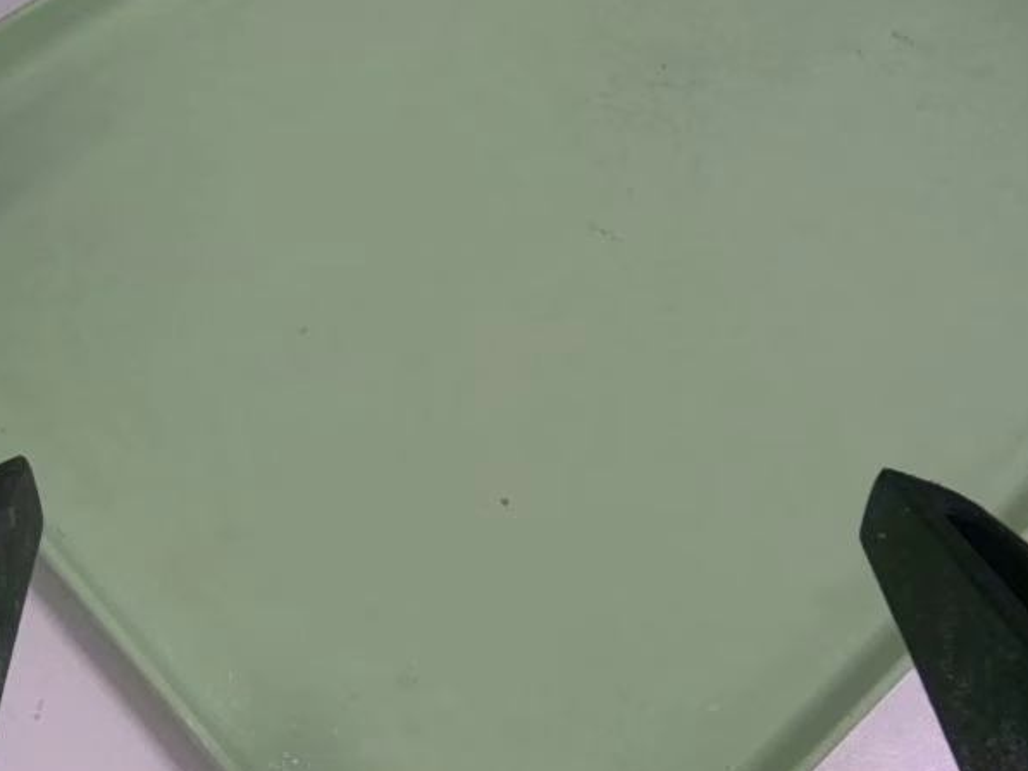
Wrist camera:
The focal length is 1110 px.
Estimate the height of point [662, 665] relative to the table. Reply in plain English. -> It's 0.000 meters up.
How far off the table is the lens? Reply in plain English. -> It's 0.242 meters up.
